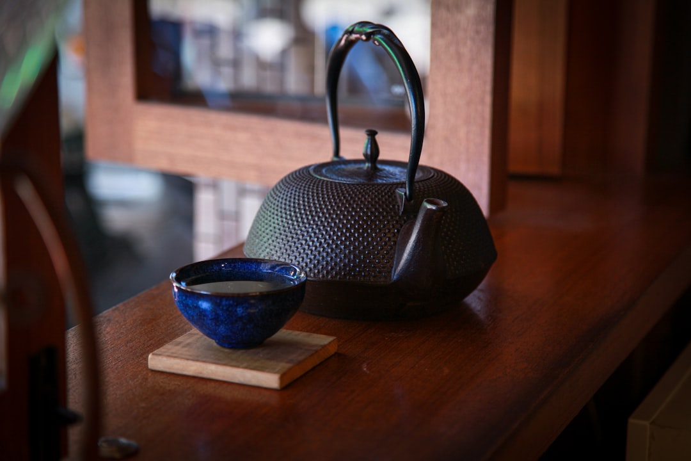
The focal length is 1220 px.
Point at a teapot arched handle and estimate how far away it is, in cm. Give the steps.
Location: (407, 80)
Endpoints: (351, 25), (412, 200)
Apparent size = √((412 - 351)² + (200 - 25)²) = 185 px
Physical size ≈ 13.2 cm
Depth = focal length × physical size / apparent size = 1220 × 13.2 / 185 = 87.0 cm
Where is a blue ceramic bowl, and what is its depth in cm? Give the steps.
Location: (238, 298)
Endpoints: (174, 298), (304, 296)
Apparent size = √((304 - 174)² + (298 - 296)²) = 130 px
Physical size ≈ 8.5 cm
Depth = focal length × physical size / apparent size = 1220 × 8.5 / 130 = 79.8 cm
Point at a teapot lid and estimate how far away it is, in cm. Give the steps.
Location: (366, 173)
Endpoints: (309, 170), (431, 173)
Apparent size = √((431 - 309)² + (173 - 170)²) = 122 px
Physical size ≈ 9.3 cm
Depth = focal length × physical size / apparent size = 1220 × 9.3 / 122 = 93.0 cm
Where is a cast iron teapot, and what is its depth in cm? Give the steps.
Location: (374, 219)
Endpoints: (335, 45), (399, 316)
Apparent size = √((399 - 335)² + (316 - 45)²) = 278 px
Physical size ≈ 20.2 cm
Depth = focal length × physical size / apparent size = 1220 × 20.2 / 278 = 88.6 cm
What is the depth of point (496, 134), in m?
1.227
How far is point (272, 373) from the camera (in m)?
0.779
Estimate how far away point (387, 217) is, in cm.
87.5
